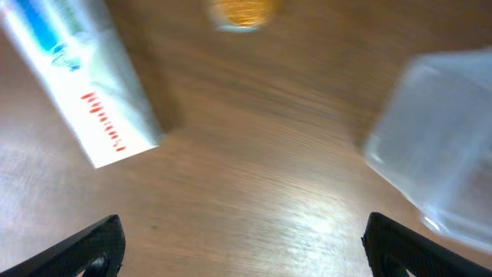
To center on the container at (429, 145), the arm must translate right.
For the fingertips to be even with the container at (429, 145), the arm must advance sixteen centimetres.
